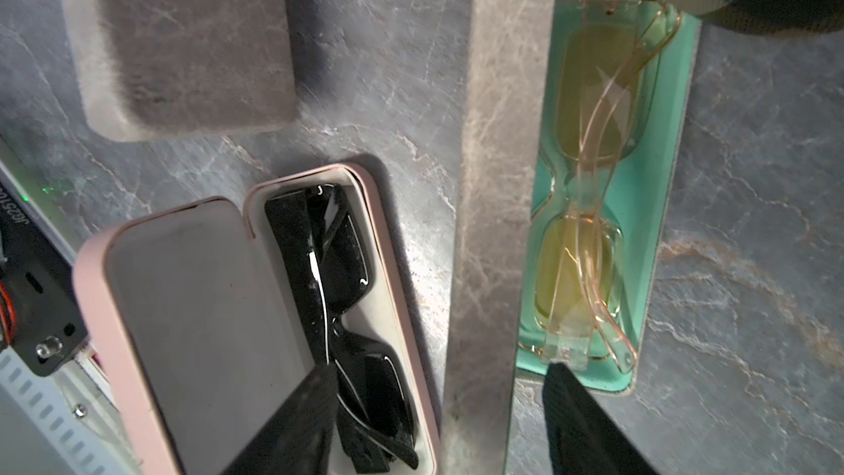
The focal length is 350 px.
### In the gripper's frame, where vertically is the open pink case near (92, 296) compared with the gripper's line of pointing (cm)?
Up by 1.1 centimetres

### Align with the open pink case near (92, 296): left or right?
Left

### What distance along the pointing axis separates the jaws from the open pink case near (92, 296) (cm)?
2.0 centimetres

